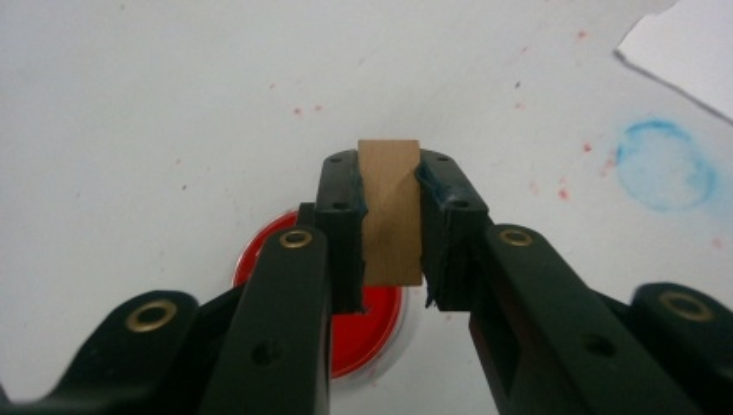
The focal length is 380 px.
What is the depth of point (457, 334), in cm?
17.0
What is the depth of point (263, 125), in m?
0.211
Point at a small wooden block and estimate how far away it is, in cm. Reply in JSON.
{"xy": [388, 156], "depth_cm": 10.1}
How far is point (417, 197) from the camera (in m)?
0.101
